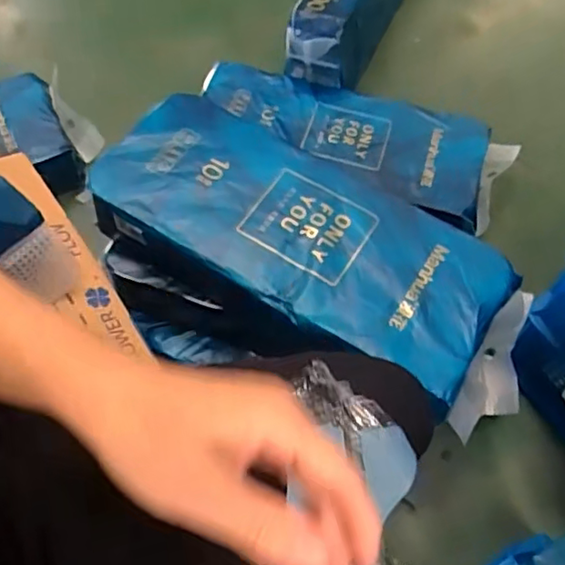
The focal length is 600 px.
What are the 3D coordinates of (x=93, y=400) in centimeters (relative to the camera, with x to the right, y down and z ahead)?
(-7.5, 4.7, 23.8)

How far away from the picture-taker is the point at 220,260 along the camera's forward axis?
2.540ft

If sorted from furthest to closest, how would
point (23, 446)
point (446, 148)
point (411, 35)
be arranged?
1. point (411, 35)
2. point (446, 148)
3. point (23, 446)

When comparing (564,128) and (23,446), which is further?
(564,128)

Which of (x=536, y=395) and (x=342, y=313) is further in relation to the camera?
(x=536, y=395)

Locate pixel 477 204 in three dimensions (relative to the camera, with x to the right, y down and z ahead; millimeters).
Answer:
(342, -136, 1050)

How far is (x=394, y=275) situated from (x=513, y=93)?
3.467 feet

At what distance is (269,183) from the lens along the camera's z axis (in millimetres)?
824

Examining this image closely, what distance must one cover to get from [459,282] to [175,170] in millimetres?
405

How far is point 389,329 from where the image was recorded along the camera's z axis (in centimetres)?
71.9

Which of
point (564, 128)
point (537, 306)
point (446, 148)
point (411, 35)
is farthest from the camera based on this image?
point (564, 128)

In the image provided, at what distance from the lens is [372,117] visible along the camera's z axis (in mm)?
1121

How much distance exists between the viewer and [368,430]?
45.1 cm

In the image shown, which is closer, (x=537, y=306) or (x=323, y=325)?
(x=323, y=325)

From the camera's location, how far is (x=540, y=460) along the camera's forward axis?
3.064 feet

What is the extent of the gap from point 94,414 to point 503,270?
63.0 centimetres

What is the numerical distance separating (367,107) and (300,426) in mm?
1003

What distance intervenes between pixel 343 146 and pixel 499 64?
650 mm

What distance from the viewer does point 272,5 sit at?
1.463m

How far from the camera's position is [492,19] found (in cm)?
138.5

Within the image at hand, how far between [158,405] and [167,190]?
2.002ft

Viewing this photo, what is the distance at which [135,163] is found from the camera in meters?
0.821

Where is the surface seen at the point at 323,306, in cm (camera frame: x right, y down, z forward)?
(5.0, 2.9, 73.4)
